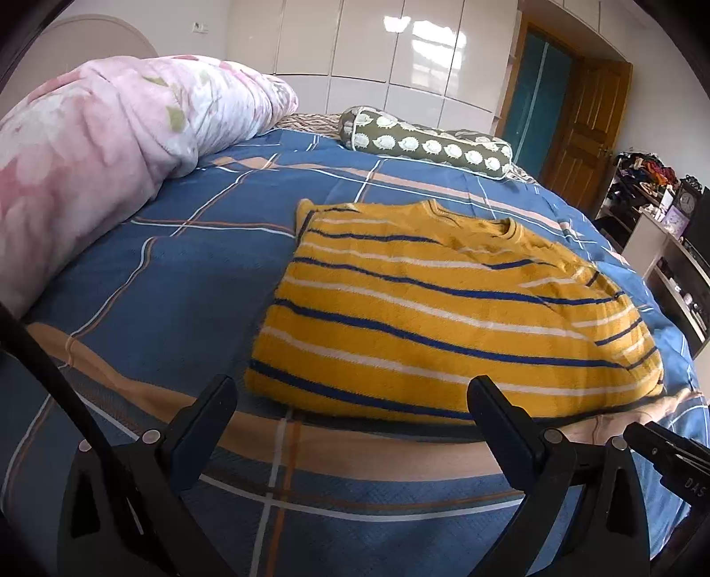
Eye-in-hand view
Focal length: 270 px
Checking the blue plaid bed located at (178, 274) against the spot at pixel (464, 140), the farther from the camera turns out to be the spot at pixel (464, 140).
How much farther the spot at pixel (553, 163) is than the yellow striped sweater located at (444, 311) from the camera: 2103mm.
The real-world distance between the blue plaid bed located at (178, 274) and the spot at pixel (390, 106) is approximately 2081mm.
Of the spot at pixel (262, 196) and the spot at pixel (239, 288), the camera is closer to the spot at pixel (239, 288).
